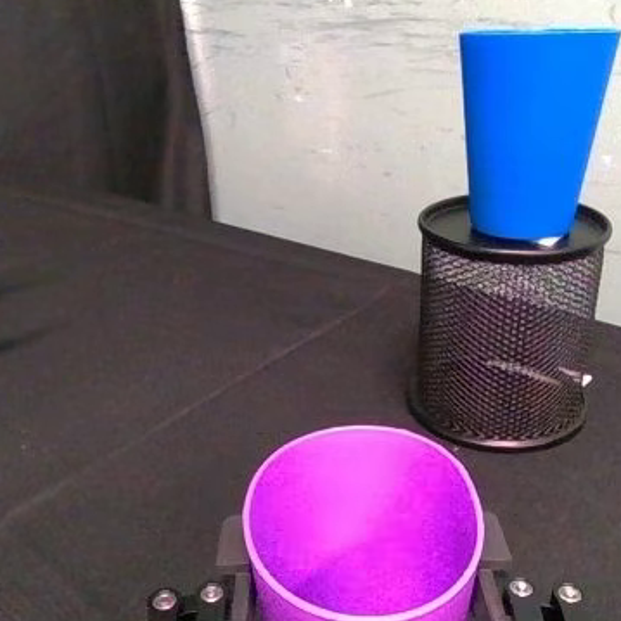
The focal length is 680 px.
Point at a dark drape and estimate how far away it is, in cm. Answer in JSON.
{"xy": [18, 30], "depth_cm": 82.0}
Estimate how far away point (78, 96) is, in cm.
89.1
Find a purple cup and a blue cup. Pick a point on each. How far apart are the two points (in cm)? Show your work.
Purple cup: pixel (364, 518), depth ≈ 17.3 cm
Blue cup: pixel (537, 82), depth ≈ 25.5 cm
Difference across the image ≈ 15.7 cm
Depth difference = 25.5 - 17.3 = 8.2 cm
Straight-line distance = √(difference across the image² + depth difference²) = √(15.7² + 8.2²) = 17.7 cm
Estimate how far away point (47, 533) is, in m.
0.274
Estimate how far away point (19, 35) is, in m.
0.824
